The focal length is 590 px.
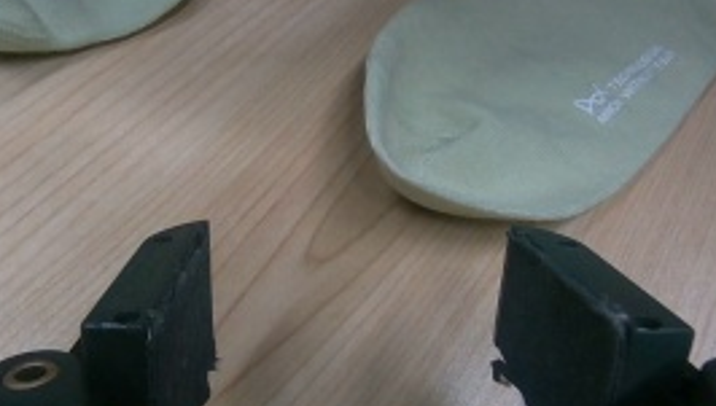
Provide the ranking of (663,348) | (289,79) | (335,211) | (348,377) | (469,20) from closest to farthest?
(663,348), (348,377), (335,211), (289,79), (469,20)

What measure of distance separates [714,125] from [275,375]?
14.6 cm

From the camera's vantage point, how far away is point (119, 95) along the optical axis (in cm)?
15.3

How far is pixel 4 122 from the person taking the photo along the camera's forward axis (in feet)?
0.47

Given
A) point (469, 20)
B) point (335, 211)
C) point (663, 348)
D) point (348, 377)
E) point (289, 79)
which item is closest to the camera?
point (663, 348)

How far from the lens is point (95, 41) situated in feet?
0.53

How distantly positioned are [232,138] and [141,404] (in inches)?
3.69

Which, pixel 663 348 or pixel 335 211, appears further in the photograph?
pixel 335 211

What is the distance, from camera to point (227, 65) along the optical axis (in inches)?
6.49

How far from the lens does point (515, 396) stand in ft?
0.40

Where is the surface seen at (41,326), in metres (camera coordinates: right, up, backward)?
(-0.065, -0.025, -0.113)

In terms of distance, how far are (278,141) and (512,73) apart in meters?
0.07

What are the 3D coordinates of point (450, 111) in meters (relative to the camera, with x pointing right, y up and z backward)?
(0.024, 0.024, -0.163)

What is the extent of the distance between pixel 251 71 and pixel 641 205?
0.11 m

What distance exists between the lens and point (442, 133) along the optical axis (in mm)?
158

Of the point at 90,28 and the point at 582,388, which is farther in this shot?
the point at 90,28

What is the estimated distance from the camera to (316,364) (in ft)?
0.39

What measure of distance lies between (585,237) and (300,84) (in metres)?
0.08

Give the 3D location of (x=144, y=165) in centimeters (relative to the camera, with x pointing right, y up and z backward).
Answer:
(-5.3, 0.9, -14.1)

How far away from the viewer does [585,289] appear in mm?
79

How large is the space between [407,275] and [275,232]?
0.105 feet

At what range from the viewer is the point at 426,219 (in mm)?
144

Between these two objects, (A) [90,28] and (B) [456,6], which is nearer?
(A) [90,28]
